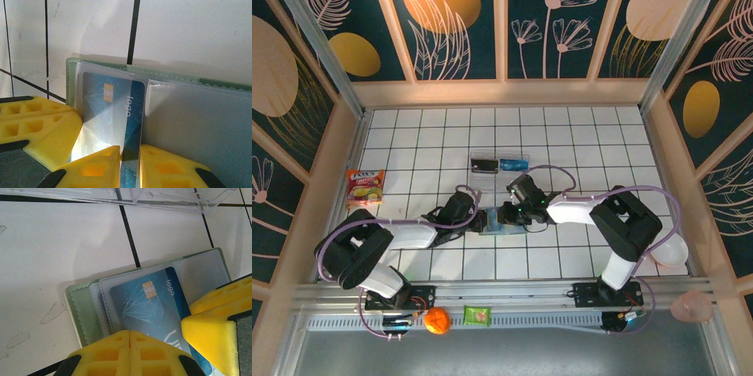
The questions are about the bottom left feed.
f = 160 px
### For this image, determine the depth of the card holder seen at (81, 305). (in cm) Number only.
9.4

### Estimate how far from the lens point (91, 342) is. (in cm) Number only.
9.2

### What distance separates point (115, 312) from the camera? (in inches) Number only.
3.8

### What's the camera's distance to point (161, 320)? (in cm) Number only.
10.7

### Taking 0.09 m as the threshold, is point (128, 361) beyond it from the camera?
No

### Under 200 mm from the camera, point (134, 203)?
Yes

